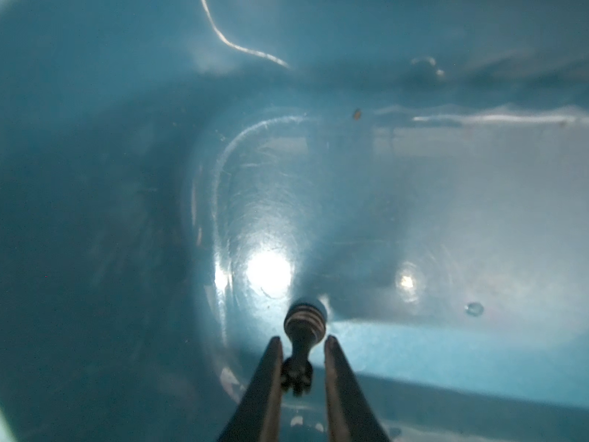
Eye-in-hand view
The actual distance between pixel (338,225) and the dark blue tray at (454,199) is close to 40 mm.
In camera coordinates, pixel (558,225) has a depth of 79 mm.
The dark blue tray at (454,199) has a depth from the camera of 81 mm.
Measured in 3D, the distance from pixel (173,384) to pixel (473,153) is 130 mm.
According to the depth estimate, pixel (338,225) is 92 mm from the camera.
